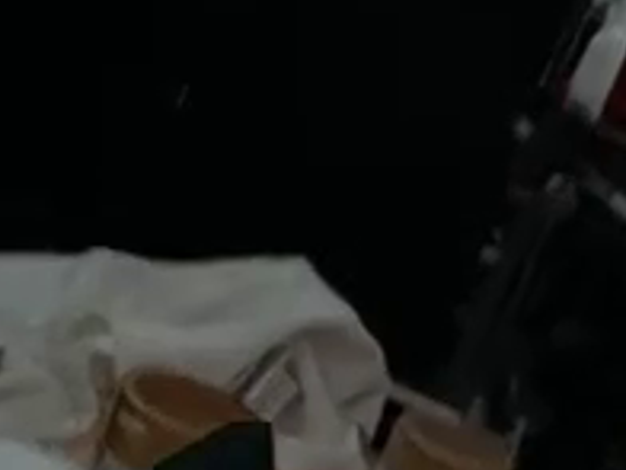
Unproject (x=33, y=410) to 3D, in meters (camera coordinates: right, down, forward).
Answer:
(-0.151, 0.097, 0.591)

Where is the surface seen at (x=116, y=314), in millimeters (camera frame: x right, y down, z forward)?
(-118, 50, 663)

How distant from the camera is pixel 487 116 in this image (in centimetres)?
142.3

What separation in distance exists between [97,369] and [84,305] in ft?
0.172

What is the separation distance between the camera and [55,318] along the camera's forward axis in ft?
2.137

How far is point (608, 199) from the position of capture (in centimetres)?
60.0

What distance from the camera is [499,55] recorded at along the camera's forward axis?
1.422 m

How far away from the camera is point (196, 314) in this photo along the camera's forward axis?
0.701 metres

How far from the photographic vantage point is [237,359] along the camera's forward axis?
672 millimetres

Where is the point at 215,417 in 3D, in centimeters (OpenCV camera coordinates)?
(-3.8, 7.3, 42.3)

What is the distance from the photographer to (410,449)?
0.475m

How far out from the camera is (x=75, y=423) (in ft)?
1.971

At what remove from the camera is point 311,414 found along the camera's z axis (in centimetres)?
68.5
